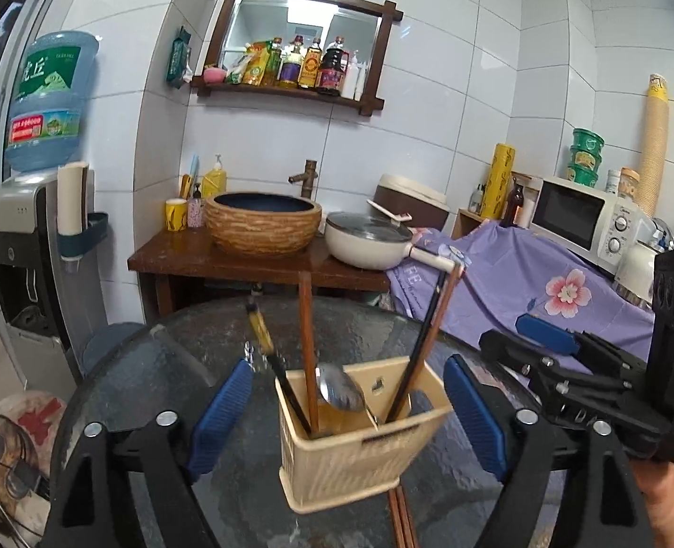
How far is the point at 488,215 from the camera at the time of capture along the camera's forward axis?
3.759 feet

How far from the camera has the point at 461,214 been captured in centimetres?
130.8

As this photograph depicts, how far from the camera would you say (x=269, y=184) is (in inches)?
44.47

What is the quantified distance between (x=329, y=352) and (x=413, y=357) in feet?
0.868

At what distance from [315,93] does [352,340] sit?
0.889 m

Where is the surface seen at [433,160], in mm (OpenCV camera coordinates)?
(437, -523, 1199)

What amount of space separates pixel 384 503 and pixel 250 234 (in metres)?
0.700

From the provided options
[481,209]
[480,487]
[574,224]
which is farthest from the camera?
[481,209]

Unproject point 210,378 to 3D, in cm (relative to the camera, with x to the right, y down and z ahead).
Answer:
(-19.3, 15.6, 38.9)

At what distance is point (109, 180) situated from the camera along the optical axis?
634 millimetres

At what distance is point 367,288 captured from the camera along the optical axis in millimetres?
861

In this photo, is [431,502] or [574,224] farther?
[574,224]

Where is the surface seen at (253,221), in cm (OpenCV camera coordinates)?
(-22.5, -14.3, 75.1)

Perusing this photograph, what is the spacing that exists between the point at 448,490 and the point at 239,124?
1256mm

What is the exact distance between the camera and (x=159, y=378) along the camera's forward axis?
35.8 centimetres

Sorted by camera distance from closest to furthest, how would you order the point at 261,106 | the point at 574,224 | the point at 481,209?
the point at 574,224
the point at 261,106
the point at 481,209

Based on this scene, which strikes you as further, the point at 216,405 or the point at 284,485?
the point at 284,485

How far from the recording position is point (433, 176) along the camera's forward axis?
1232 millimetres

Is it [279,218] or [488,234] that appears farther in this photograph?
[488,234]

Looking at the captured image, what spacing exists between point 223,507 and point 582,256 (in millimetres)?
1111

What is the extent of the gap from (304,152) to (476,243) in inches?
30.88

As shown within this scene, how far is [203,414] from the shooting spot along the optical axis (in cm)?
7.6

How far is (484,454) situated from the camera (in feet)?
0.225
